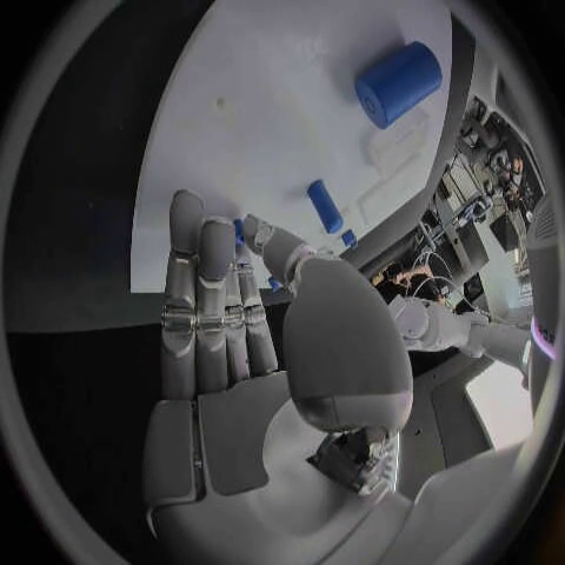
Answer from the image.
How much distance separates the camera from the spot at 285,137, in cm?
9.4
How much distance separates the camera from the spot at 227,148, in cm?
8.5
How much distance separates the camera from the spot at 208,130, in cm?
7.0
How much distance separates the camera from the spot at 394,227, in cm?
40.4
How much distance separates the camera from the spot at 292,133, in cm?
9.3
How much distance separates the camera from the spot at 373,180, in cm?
16.8
